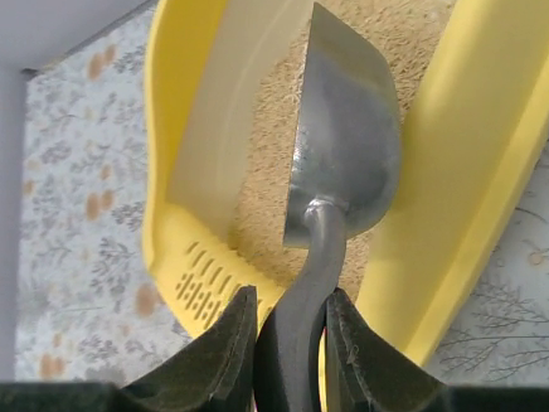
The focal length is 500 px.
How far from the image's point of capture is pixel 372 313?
25.3 centimetres

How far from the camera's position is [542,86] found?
0.235m

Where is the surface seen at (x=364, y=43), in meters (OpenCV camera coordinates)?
(0.037, -0.066, 0.204)

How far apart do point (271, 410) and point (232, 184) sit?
37.7cm

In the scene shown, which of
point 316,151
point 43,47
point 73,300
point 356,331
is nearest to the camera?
point 356,331

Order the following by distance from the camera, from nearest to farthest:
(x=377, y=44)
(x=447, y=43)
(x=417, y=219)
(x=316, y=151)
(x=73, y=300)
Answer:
(x=316, y=151) < (x=447, y=43) < (x=417, y=219) < (x=377, y=44) < (x=73, y=300)

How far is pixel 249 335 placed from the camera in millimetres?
111

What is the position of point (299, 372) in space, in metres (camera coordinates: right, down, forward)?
(0.006, 0.039, 0.113)

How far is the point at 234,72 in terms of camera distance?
0.442 m

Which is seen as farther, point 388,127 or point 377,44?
point 377,44

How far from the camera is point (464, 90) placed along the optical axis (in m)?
0.214

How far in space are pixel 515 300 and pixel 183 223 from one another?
26.0cm

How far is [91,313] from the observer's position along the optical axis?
673 millimetres

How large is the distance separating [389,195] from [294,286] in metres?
0.060

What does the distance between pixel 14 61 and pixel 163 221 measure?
2.096 ft

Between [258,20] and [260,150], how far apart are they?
0.110 metres

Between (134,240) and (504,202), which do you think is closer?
(504,202)

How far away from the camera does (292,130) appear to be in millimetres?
412

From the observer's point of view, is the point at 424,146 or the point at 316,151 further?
the point at 424,146

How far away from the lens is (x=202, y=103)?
426 millimetres

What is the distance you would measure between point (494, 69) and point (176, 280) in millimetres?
282

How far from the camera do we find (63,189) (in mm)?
763

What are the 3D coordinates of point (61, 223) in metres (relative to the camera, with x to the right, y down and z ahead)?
(-0.321, 0.027, 0.759)
